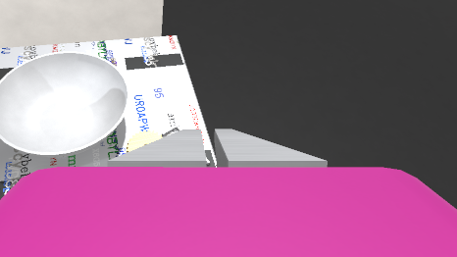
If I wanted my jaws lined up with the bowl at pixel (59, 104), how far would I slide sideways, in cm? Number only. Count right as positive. -18.0
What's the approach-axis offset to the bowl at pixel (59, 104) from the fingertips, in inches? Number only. 12.7
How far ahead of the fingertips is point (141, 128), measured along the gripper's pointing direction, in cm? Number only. 30.9
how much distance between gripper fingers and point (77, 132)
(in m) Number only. 0.342
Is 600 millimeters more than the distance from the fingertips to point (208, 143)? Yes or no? Yes.
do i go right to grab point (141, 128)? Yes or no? No.
